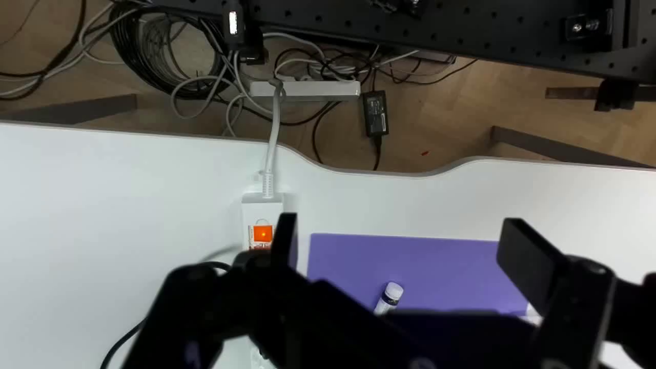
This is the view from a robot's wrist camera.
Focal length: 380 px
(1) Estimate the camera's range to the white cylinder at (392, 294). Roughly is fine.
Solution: 0.50 m
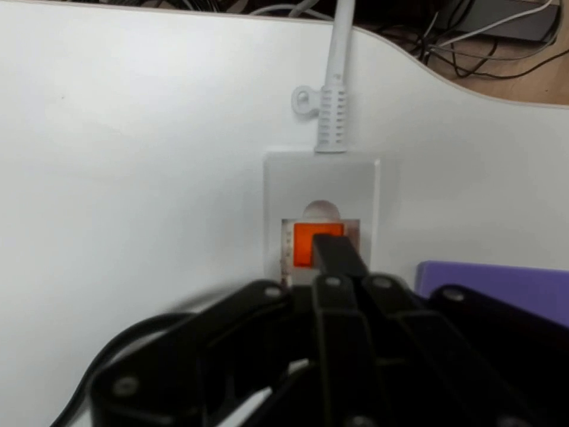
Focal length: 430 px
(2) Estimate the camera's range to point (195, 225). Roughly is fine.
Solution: 0.23 m
